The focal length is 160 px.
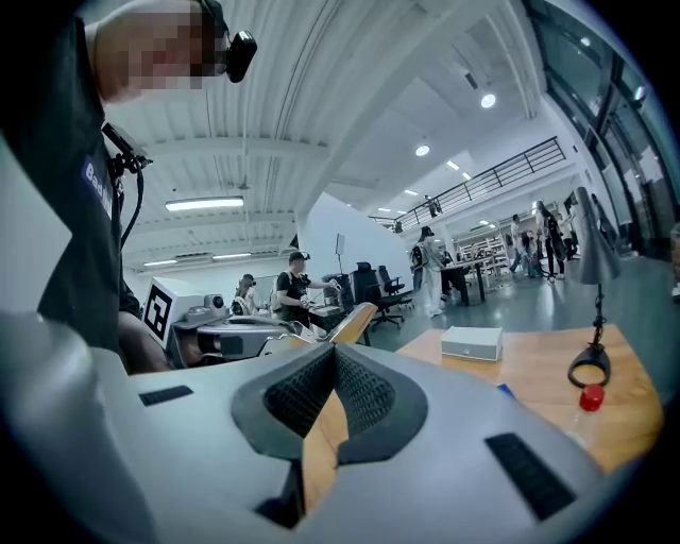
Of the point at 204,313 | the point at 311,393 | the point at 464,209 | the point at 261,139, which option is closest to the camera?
the point at 311,393

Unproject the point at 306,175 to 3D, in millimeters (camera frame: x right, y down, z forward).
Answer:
(-528, -1490, 2358)

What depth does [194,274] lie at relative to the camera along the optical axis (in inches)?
145.05

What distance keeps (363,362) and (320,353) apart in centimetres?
2.8

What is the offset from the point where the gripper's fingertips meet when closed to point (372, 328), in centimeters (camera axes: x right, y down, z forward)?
(55.2, 94.9, 242.3)

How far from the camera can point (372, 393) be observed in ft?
0.221

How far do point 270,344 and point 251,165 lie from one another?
8.251ft

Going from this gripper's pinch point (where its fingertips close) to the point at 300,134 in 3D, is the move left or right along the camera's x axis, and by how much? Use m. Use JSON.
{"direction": "left", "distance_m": 0.465}

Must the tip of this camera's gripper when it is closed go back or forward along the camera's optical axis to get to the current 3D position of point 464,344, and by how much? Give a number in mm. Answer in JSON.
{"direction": "forward", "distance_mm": 419}

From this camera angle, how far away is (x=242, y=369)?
6.3 centimetres

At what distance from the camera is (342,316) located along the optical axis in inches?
66.58

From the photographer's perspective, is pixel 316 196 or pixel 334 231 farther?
pixel 334 231

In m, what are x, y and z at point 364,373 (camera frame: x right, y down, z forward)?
(0.013, 0.054, 0.074)

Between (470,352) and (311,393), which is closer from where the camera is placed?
(311,393)

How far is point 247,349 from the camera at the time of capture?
0.500ft

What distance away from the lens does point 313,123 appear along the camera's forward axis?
146.7 cm

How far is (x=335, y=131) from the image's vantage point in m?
1.597

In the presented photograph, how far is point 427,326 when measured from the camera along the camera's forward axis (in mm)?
2099

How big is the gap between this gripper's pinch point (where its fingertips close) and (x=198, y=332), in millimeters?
162

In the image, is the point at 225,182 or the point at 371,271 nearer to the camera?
the point at 225,182

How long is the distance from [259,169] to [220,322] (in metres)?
2.520

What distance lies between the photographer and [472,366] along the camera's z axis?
17.81 inches

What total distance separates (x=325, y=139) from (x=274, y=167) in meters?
0.825

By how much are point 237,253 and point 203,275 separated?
1194mm

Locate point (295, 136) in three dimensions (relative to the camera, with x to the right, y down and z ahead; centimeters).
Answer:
(-52.6, -159.8, 159.5)

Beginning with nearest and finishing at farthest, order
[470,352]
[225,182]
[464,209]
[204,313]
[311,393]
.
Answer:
[311,393]
[204,313]
[470,352]
[225,182]
[464,209]

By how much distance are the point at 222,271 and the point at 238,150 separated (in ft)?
12.492
